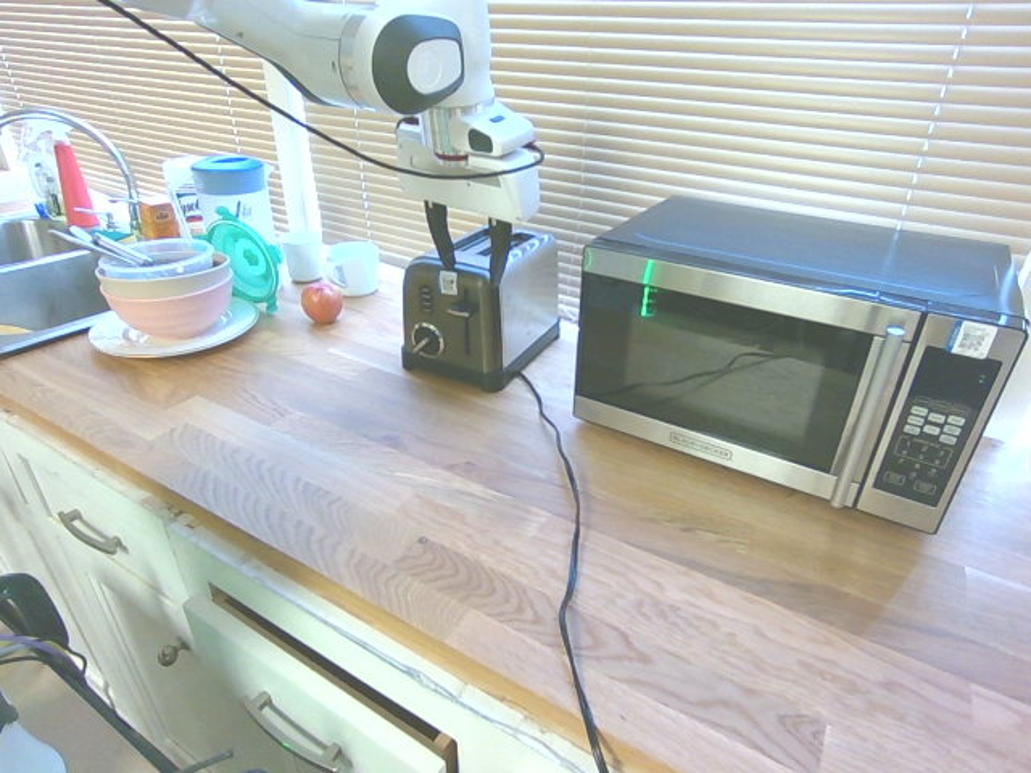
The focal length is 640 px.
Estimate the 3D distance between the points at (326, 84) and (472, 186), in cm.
18.6
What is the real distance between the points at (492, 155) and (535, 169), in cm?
5.1
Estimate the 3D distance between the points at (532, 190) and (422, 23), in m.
0.199
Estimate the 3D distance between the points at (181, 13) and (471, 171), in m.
0.334
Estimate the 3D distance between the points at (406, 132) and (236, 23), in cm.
23.2
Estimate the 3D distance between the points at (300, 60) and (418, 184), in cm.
20.0
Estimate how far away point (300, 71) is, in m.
0.629
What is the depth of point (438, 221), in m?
0.810
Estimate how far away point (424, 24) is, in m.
0.573
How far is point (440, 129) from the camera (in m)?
0.685
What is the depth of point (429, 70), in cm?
59.2
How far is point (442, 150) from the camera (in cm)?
71.8
